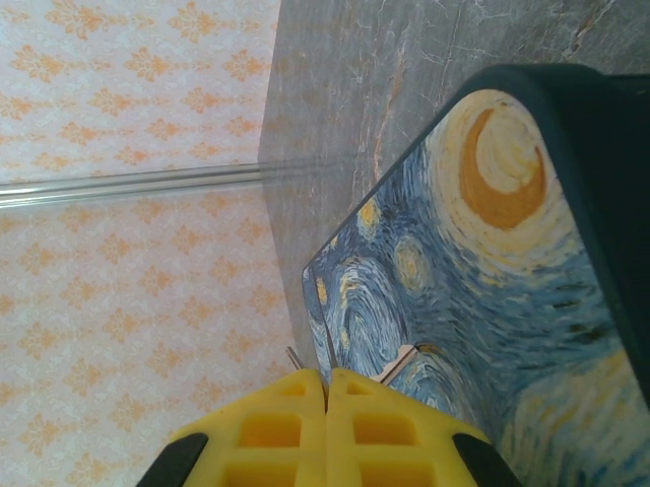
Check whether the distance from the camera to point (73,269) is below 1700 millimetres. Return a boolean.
true
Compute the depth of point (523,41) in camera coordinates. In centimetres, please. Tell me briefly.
The distance between the lens and point (523,41) is 14.6 centimetres.
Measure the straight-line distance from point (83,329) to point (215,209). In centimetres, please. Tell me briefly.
The distance from point (83,329) to point (215,209) is 31.0 centimetres.
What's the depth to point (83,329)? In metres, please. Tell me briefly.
The range from the camera to point (83,329) is 0.665 metres.
